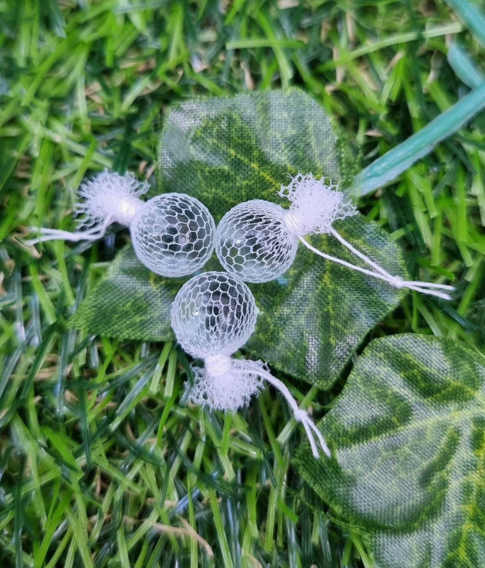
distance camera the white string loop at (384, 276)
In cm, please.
11.9 cm

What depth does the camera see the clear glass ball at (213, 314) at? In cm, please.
11.2 cm

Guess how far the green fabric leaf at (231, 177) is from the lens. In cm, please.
12.3 cm

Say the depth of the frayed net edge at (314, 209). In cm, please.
11.2 cm

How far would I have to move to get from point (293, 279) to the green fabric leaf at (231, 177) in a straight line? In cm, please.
1.9 cm

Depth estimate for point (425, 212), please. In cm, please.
12.8 cm

